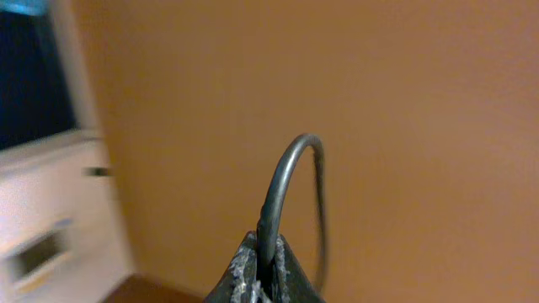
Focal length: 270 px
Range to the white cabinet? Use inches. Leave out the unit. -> 19.5
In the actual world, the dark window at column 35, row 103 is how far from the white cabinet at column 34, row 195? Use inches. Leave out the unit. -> 6.9
